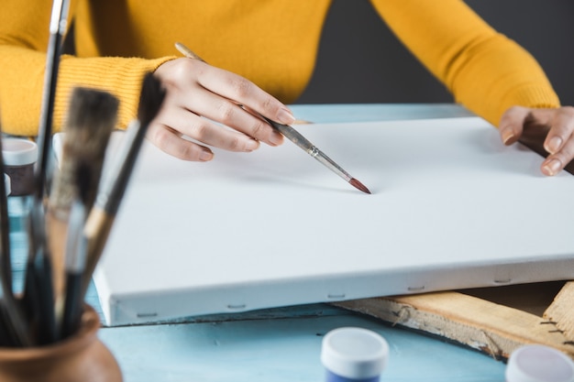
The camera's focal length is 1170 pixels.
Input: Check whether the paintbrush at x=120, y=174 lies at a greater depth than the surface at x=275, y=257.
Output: no
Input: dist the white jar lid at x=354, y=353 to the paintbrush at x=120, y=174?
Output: about 0.163 m
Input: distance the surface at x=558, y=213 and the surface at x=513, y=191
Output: about 0.051 m
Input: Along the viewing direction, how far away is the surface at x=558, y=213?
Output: about 0.855 m
